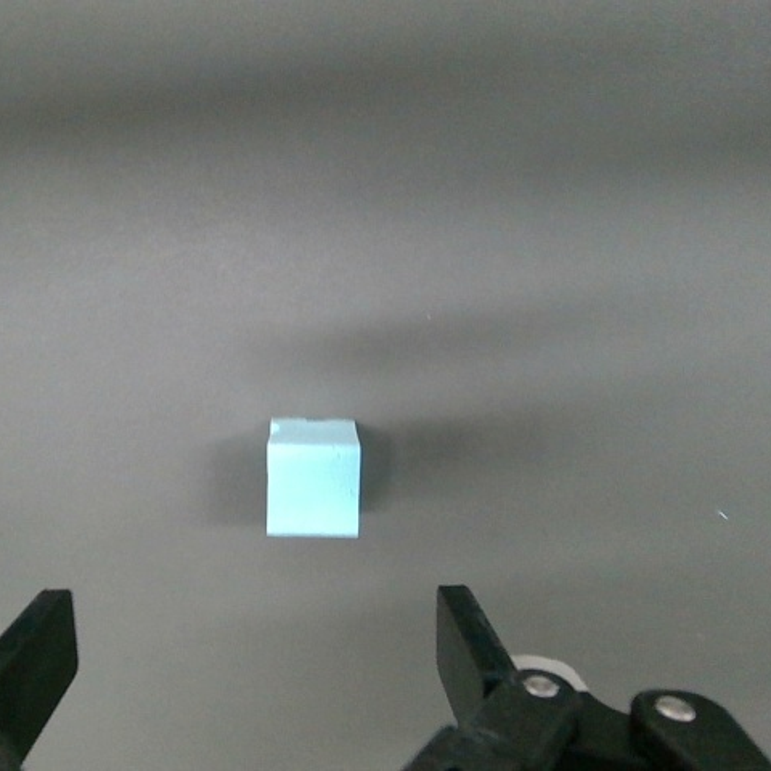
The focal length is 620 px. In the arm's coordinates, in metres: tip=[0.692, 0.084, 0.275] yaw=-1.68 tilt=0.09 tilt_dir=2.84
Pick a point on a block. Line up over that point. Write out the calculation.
Block: at (312, 453)
Where the gripper would land: (289, 412)
Error right in the image ~ 0.016 m
Error up in the image ~ -0.013 m
Image right, in the arm's axes = (cos(yaw), sin(yaw)) = (cos(-1.68), sin(-1.68)) = (-0.109, -0.994)
Image up, in the arm's axes = (-sin(yaw), cos(yaw)) = (0.994, -0.109)
Move = error right * image right + error up * image up = 0.016 * (-0.109, -0.994) + (-0.013) * (0.994, -0.109) = (-0.015, -0.014) m
Target = tip + move = (0.692, 0.084) + (-0.015, -0.014) = (0.677, 0.070) m
Distance to move = sqrt((-0.015)**2 + (-0.014)**2) = 0.021 m
Lined up before moving (within 0.02 m)? 0.021 >= 0.02, so no
